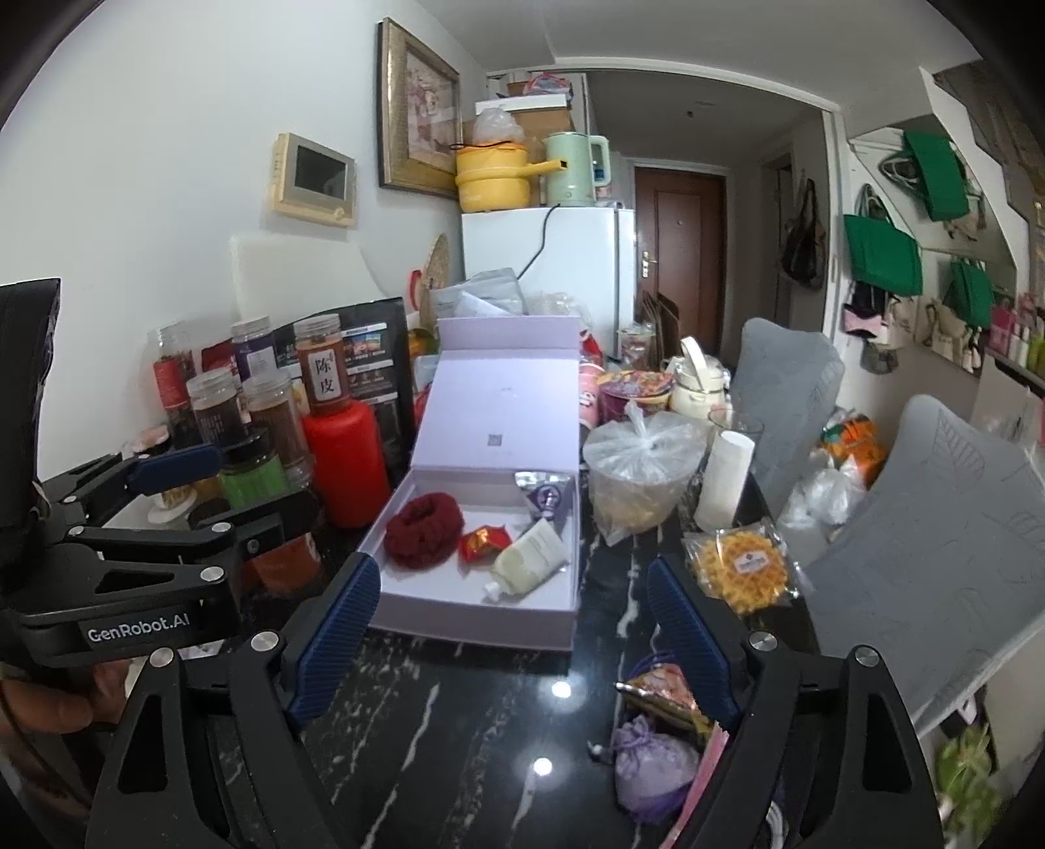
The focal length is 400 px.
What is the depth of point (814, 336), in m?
0.669
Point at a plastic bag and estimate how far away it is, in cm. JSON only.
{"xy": [644, 467], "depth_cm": 43.7}
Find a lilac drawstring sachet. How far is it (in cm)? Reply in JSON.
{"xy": [650, 761], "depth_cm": 20.0}
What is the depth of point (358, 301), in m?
0.731
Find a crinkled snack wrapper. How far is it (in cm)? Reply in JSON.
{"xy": [660, 693], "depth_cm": 23.8}
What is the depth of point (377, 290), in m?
0.759
